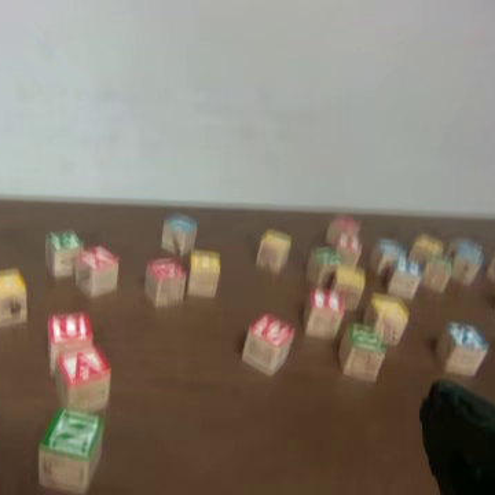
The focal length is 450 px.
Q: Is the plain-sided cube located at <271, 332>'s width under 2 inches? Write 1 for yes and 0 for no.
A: 1
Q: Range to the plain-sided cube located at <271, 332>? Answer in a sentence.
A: It's 14.6 inches away.
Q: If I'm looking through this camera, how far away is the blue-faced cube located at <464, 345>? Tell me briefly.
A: Approximately 15.7 inches.
